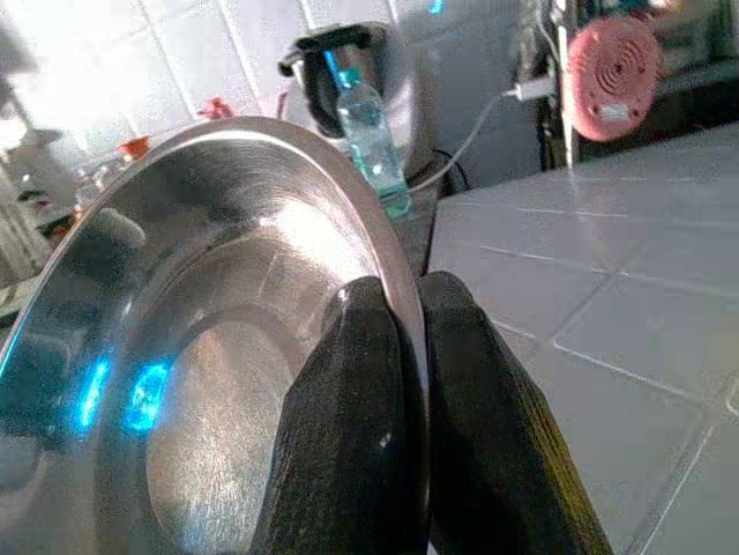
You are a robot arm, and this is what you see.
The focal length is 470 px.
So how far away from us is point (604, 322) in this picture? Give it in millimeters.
317
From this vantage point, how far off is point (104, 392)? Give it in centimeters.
16.8
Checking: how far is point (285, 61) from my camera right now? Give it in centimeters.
84.1
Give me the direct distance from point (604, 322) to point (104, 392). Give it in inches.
11.7
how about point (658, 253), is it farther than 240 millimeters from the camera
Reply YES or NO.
YES.
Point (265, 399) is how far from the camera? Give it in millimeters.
135
